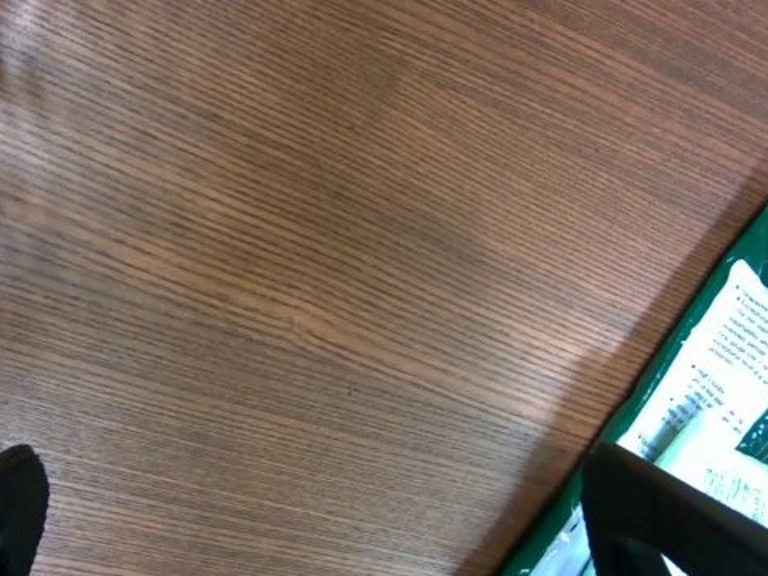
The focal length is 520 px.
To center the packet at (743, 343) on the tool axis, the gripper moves 0.164 m to the right and 0.033 m down.
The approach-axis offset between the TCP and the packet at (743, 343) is 0.097 m.
